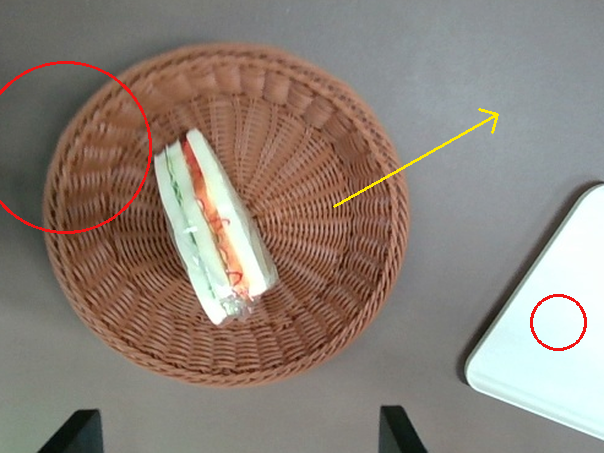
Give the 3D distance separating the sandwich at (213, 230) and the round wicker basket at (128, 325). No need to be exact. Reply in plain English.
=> The estimated distance from the round wicker basket at (128, 325) to the sandwich at (213, 230) is 5 in.
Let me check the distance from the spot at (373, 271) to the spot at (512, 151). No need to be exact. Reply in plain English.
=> The distance from the spot at (373, 271) to the spot at (512, 151) is 7 in.
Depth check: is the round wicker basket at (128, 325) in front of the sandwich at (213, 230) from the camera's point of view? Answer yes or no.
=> No.
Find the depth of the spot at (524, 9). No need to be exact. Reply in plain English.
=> From the viewpoint of this photo, the spot at (524, 9) is 17 in away.
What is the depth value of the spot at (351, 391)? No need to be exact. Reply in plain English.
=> The spot at (351, 391) appears at a camera distance of 20 in.
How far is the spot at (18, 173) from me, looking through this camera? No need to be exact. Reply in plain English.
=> The camera is separated from the spot at (18, 173) by 16 in.
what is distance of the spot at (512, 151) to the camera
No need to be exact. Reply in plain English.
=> The z-distance from the camera to the spot at (512, 151) is 18 in.
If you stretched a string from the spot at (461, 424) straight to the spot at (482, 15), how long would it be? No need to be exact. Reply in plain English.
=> The segment joining the spot at (461, 424) and the spot at (482, 15) has a length of 17 in.
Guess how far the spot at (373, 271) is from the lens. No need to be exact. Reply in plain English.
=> From where the picture was taken, the spot at (373, 271) is about 17 in away.
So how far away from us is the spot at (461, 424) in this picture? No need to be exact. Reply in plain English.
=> In this image, the depth of the spot at (461, 424) is roughly 22 in.
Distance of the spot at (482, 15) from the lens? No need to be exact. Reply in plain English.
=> Seen from the camera, the spot at (482, 15) lies at a depth of 16 in.
